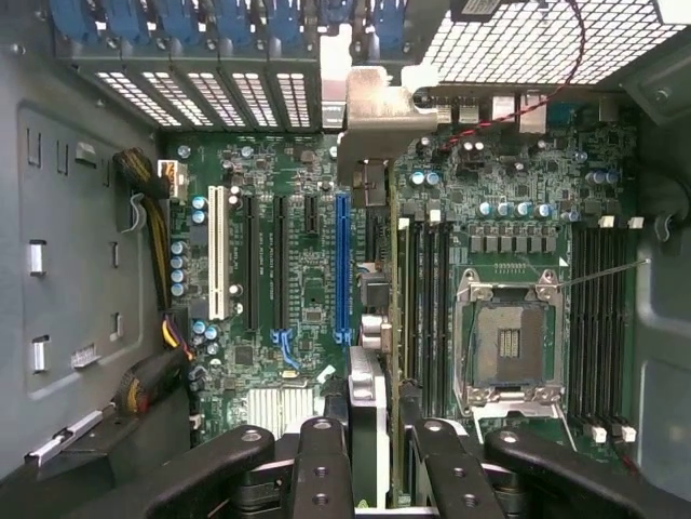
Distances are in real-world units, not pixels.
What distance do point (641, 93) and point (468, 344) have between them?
183 millimetres

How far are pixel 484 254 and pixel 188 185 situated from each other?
0.208 meters

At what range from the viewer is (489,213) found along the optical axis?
0.294 metres

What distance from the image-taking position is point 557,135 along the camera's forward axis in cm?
29.5

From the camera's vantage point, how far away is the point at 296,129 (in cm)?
28.2

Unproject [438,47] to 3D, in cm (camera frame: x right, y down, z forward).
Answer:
(4.7, -10.9, 21.1)

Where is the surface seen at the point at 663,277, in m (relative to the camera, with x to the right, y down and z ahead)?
(0.213, 0.008, 0.280)

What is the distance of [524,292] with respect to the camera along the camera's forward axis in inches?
11.62

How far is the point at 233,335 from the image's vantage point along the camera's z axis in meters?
0.291

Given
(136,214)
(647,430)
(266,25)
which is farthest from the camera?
(647,430)

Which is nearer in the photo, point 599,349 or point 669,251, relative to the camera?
point 669,251

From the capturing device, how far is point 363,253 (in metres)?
0.291

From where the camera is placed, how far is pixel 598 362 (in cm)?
29.9

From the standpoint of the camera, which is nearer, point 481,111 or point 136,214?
point 136,214

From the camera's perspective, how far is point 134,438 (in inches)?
7.97

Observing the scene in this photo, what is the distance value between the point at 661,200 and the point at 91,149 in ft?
1.123

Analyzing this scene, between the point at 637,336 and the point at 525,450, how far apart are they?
0.872ft

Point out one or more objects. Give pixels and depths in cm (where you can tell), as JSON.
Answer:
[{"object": "empty processor socket", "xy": [507, 341], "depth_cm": 29.7}, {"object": "gpu", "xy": [369, 303]}]
